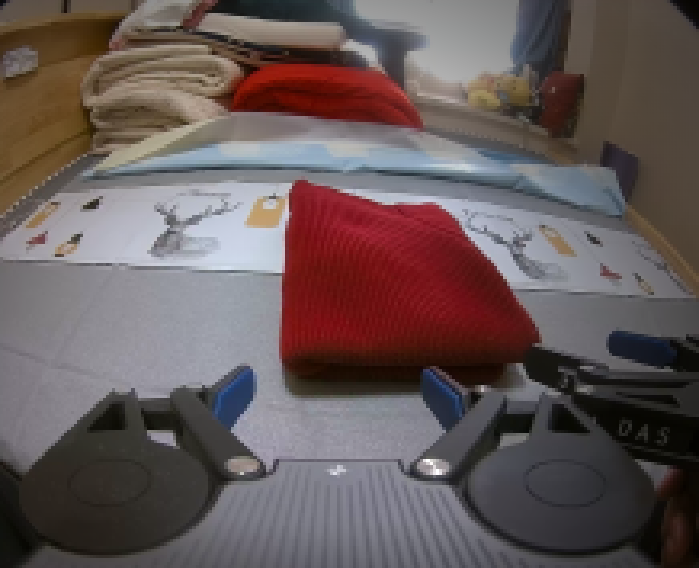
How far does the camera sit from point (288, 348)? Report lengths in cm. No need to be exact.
27
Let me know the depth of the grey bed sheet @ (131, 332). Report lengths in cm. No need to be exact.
33
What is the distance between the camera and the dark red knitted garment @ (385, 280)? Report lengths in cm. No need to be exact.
31
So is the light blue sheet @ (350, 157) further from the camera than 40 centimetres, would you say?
yes
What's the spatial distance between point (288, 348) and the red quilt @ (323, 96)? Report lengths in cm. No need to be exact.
78
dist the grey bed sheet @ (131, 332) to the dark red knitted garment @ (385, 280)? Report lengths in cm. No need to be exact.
30
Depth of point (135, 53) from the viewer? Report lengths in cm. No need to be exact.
68
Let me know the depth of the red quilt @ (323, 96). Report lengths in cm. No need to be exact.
78
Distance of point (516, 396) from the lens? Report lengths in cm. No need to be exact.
30
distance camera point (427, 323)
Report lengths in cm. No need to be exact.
28
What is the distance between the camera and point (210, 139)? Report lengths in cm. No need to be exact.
78
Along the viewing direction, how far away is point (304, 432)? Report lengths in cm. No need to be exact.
27
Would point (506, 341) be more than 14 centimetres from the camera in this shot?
yes
